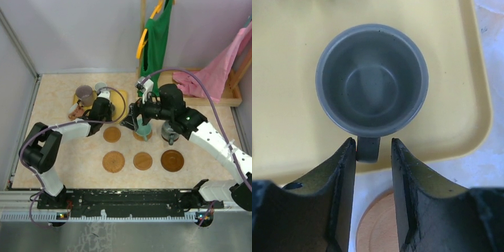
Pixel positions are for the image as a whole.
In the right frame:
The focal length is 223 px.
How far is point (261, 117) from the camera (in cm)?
18.1
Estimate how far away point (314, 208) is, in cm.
4.7
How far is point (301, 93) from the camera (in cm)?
18.2
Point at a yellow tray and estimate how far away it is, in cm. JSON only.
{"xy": [261, 92], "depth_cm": 18.1}
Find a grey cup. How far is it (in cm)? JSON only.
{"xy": [371, 87], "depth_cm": 15.4}
